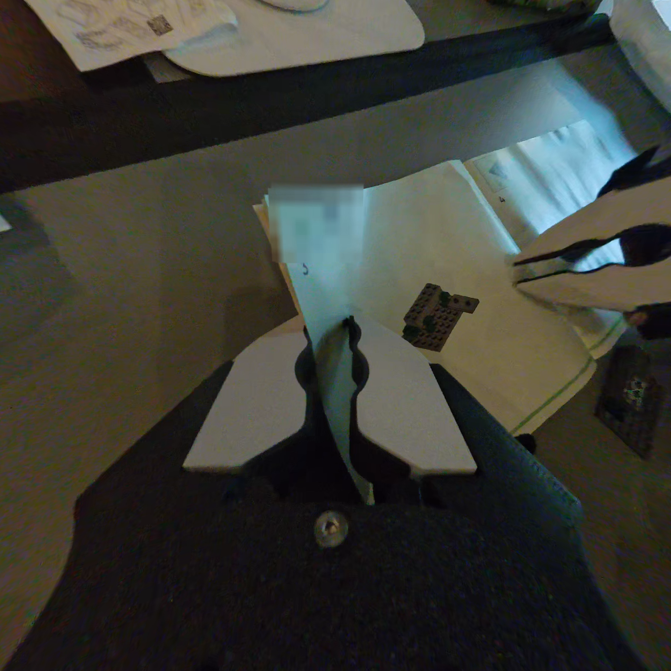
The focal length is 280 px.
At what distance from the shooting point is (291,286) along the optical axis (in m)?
0.10

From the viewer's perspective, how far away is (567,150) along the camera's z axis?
0.27m

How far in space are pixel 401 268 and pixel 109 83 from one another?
0.20 meters

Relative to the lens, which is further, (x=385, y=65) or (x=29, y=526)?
(x=385, y=65)

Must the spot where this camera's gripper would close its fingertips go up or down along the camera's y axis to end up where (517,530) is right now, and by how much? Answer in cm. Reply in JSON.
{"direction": "down", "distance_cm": 4.6}

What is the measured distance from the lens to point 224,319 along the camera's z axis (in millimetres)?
145

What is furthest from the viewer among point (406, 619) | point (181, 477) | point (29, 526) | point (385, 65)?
point (385, 65)

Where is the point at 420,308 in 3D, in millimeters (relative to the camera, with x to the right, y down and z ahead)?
(54, -17, 180)

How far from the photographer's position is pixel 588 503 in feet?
0.59

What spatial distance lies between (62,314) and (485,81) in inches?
14.75

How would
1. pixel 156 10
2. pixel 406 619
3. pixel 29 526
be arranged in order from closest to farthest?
pixel 406 619 < pixel 29 526 < pixel 156 10

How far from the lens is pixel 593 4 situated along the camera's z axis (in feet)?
1.14

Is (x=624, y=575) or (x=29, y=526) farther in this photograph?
(x=624, y=575)

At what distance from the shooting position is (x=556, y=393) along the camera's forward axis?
0.19 metres

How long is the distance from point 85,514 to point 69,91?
0.692 feet

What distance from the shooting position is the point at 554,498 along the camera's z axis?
0.06m

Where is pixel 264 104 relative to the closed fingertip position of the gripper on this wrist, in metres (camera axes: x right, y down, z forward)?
(-0.046, -0.143, 0.042)

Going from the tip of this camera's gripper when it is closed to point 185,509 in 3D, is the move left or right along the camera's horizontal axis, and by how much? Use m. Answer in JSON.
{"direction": "left", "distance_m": 0.028}

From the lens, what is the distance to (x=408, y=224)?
194mm

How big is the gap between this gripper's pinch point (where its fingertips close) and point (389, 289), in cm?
5.3

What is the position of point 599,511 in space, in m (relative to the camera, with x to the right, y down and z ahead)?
(0.168, 0.112, 0.179)

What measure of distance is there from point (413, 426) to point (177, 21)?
10.32 inches

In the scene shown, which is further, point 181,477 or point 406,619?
point 181,477

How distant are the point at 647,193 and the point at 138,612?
0.24 m

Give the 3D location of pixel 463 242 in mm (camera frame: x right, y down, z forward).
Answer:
(92, -67, 203)

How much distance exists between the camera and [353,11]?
230 millimetres

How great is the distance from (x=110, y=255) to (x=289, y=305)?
90 mm
